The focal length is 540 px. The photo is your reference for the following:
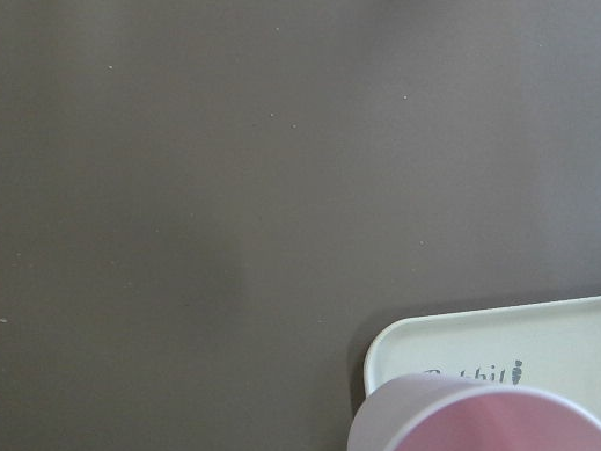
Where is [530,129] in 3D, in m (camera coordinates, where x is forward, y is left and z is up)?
(0.409, -0.178, 0.074)

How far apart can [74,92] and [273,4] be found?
0.151 metres

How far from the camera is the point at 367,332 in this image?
35.6 centimetres

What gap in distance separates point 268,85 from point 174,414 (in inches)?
8.75

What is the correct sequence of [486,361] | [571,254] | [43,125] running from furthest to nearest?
[571,254] > [486,361] > [43,125]

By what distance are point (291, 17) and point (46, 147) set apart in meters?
0.188

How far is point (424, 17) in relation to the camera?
0.409 metres

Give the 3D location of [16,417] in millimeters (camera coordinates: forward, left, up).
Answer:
(310, 160, -108)

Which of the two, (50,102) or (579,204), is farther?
(579,204)

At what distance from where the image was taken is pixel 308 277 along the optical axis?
1.167 ft

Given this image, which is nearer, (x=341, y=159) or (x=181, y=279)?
(x=181, y=279)

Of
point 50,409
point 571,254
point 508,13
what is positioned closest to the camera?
point 50,409

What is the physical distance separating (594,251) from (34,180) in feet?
1.291

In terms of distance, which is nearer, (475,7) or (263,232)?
(263,232)

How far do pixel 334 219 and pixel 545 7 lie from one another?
25.9cm

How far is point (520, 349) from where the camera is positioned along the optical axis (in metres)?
0.372

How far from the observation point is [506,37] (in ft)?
1.378

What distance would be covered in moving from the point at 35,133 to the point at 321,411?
0.817 feet

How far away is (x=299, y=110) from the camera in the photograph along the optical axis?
0.376 metres

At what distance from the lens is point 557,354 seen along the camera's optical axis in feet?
1.236

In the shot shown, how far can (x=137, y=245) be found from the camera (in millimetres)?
339

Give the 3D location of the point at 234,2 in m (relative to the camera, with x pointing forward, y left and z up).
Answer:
(0.381, 0.047, 0.158)

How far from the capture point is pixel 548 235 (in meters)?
0.395
